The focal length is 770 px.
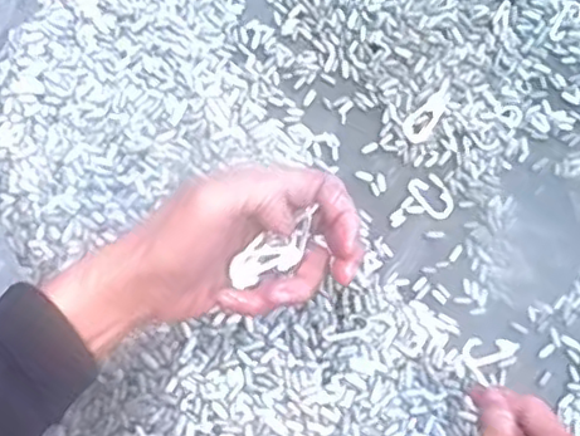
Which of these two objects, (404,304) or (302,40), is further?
(302,40)

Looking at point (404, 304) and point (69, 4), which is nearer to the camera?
point (404, 304)

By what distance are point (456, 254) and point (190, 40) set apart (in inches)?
10.20

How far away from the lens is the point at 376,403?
0.51 meters

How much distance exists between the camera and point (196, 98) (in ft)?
1.88

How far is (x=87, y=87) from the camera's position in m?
0.58

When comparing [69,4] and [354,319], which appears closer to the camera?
[354,319]

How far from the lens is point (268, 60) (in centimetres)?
59.8

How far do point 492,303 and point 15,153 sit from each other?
36.9cm

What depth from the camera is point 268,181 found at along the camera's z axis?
1.186ft

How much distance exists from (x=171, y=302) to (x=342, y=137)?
0.824 ft

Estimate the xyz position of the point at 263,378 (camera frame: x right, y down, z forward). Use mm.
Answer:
(-17, 106, 506)

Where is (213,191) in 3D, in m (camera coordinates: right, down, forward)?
(-0.035, -0.012, 0.353)

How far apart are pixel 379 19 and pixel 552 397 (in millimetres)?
308

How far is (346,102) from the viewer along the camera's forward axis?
592 mm

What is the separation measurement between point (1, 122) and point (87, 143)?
0.07 metres

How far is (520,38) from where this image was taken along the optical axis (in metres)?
0.59

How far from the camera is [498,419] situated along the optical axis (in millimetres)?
424

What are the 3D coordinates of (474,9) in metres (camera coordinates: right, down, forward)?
(0.140, -0.158, 0.577)

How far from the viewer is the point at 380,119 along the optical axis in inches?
23.12

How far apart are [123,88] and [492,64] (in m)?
0.28
